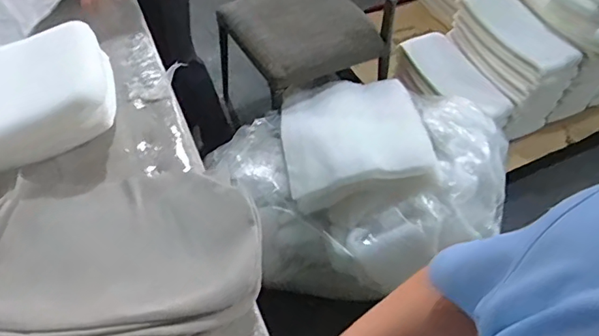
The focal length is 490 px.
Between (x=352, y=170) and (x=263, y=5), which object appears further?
(x=263, y=5)

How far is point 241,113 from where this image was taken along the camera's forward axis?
2.056m

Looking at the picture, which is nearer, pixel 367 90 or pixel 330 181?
pixel 330 181

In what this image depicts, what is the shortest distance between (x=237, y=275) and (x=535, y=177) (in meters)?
1.350

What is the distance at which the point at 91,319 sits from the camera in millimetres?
702

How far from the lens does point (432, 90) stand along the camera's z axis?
1813 millimetres

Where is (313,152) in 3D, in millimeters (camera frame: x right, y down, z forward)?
(38, -41, 1333)

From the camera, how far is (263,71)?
5.393 ft

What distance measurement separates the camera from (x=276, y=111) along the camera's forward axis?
5.275ft

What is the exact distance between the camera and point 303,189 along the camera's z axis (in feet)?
4.299

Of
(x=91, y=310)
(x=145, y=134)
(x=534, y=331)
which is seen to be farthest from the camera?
(x=145, y=134)

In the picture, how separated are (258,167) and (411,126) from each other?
45.3 cm

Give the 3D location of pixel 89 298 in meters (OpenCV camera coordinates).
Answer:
(-0.308, 0.192, 0.723)

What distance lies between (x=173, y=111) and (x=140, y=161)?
5.98 inches

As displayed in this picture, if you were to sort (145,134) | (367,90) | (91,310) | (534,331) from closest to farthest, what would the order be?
(534,331)
(91,310)
(145,134)
(367,90)

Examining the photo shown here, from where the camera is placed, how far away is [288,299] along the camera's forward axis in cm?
144.8

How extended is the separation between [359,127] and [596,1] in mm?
750

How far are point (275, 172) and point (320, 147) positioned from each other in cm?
14.4

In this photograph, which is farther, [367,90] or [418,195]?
[367,90]

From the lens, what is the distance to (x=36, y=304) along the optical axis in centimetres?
70.5

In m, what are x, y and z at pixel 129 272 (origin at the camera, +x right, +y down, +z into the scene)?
(-0.259, 0.160, 0.753)

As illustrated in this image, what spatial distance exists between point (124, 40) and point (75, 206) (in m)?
0.470

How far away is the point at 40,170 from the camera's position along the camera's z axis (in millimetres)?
892
